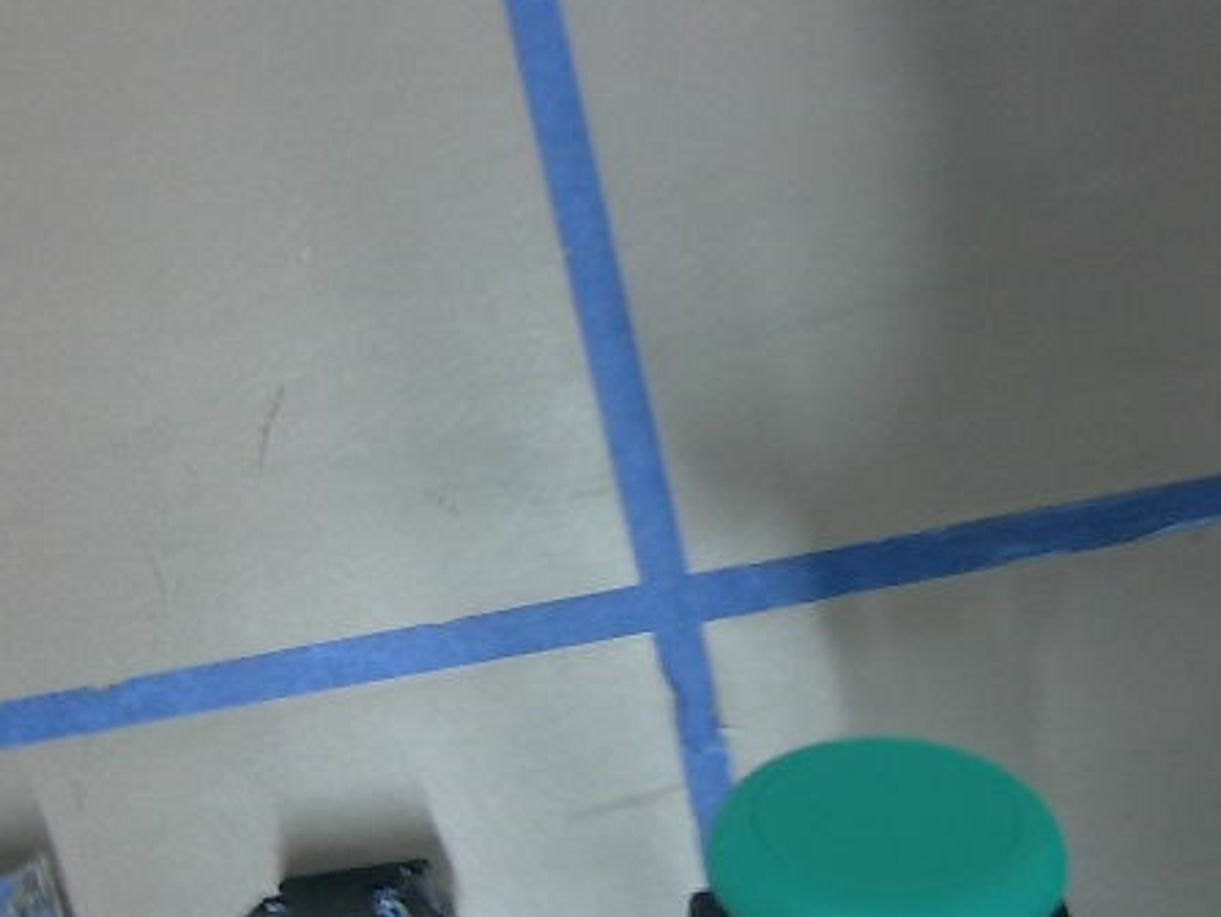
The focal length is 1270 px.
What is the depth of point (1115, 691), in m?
0.26
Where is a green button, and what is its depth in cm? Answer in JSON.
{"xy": [871, 852], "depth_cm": 13.8}
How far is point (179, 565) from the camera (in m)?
0.26
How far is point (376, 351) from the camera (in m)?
0.25
